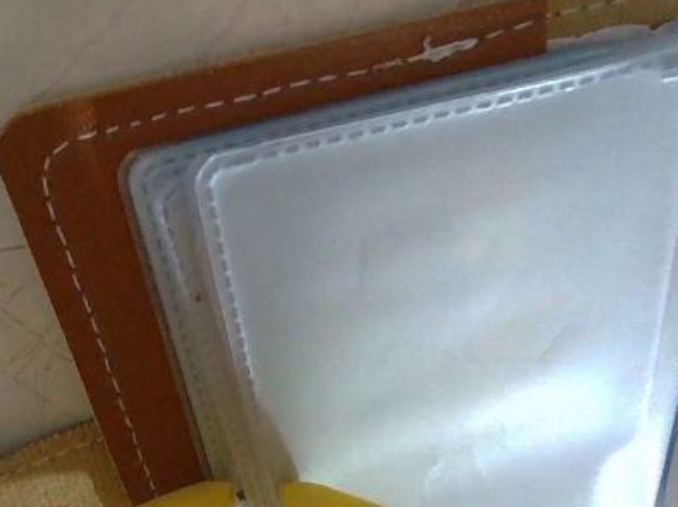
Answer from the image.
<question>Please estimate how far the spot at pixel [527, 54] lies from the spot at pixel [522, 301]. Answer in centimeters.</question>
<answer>About 2.9 centimeters.</answer>
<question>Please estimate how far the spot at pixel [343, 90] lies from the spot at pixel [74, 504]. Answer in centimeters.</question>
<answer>About 6.4 centimeters.</answer>
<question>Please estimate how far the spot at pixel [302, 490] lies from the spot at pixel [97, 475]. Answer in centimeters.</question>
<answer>About 2.7 centimeters.</answer>
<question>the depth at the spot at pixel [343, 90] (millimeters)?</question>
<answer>About 70 millimeters.</answer>
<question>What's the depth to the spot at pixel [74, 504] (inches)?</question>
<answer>About 3.4 inches.</answer>
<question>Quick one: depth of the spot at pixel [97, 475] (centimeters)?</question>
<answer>About 8.6 centimeters.</answer>
